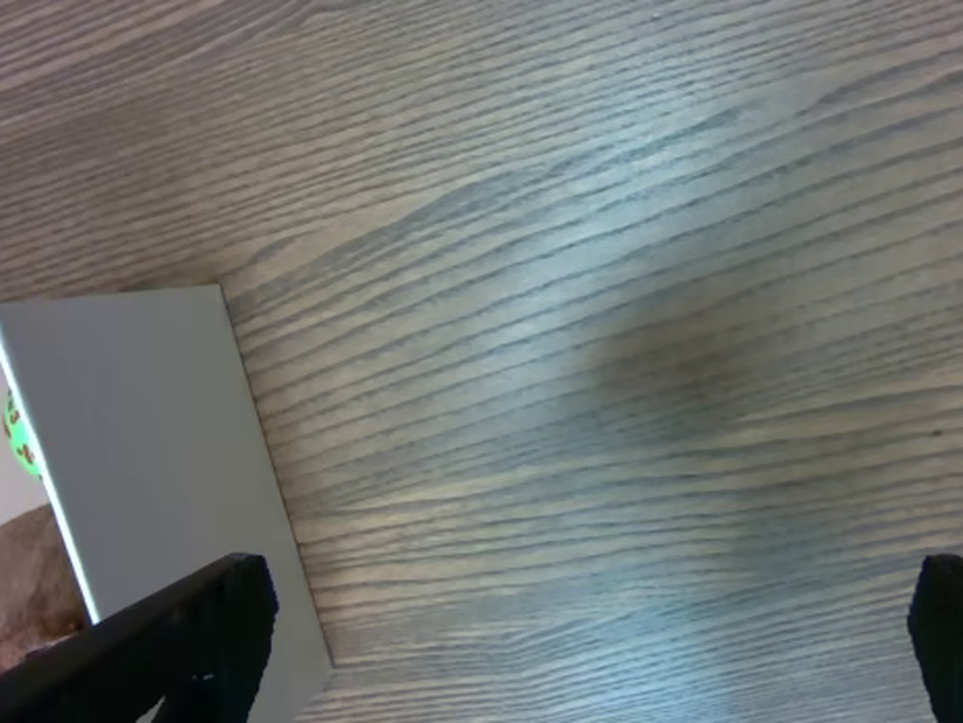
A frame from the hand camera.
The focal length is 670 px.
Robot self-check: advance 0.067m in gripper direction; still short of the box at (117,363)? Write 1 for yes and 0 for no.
1
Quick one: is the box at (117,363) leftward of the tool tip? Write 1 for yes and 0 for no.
1
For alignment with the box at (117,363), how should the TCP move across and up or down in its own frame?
0.158m left, 0.027m down
